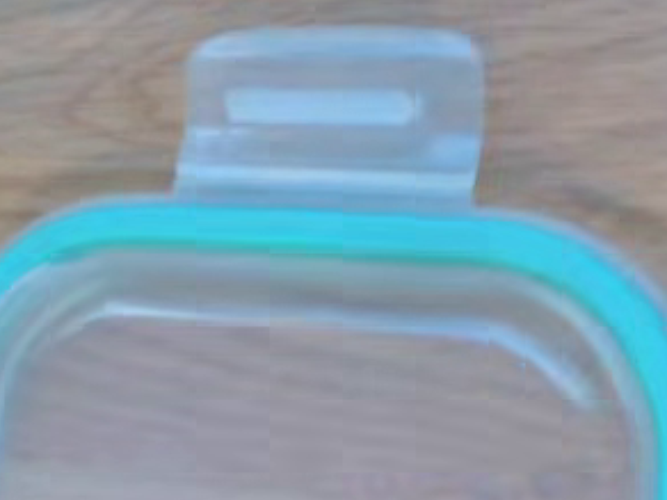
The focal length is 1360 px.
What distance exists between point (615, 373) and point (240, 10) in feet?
0.28

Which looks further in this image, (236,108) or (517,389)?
(236,108)

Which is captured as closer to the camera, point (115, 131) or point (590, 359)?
point (590, 359)

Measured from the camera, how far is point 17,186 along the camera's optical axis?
0.767 feet

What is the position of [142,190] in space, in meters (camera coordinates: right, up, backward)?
(-0.031, 0.010, -0.225)

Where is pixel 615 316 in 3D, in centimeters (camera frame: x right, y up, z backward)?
(4.0, -0.9, -19.2)

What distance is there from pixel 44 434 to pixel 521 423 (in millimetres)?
78

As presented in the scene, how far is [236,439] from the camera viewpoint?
0.21 m

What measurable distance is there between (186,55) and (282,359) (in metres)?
0.06

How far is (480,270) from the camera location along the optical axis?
0.20 m

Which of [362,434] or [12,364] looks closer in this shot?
[362,434]

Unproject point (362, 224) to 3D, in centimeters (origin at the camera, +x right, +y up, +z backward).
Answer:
(0.4, 0.4, -20.7)

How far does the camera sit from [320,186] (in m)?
0.21

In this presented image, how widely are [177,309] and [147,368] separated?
1.1 centimetres

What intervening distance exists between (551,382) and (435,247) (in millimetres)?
26

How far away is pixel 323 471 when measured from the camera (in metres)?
0.20

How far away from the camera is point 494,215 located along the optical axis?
20.2cm

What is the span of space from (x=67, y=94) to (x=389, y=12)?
0.189 feet

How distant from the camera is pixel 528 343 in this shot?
0.20 meters

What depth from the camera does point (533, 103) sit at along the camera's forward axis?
0.675ft

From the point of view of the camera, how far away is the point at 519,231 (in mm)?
199
